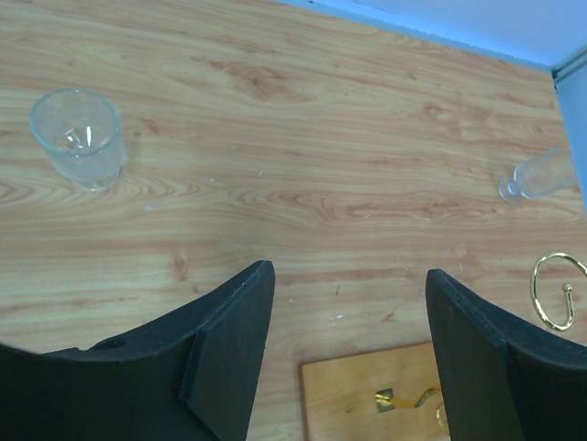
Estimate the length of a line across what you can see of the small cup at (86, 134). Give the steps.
True span ≈ 6.9 cm
Edges: (50, 158), (117, 115)
Apparent span = √((117 − 50)² + (158 − 115)²) = 80 px
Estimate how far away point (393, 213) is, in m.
0.61
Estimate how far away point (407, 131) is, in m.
0.67
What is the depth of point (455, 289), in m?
0.12
